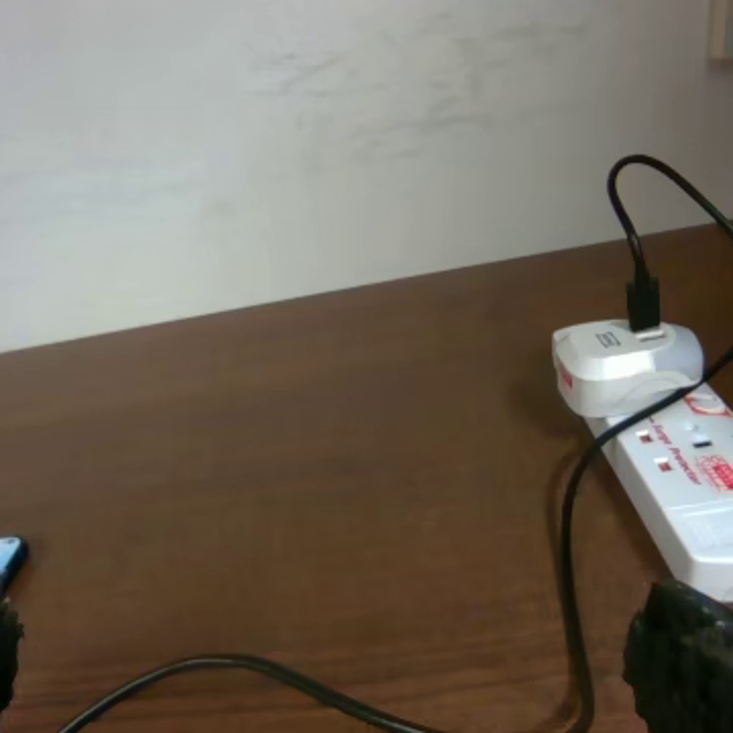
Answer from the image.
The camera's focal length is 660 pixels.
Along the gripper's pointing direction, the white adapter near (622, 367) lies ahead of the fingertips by 236 millimeters.
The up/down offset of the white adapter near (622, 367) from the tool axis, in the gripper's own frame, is 70 millimeters down.
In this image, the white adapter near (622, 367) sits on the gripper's right.
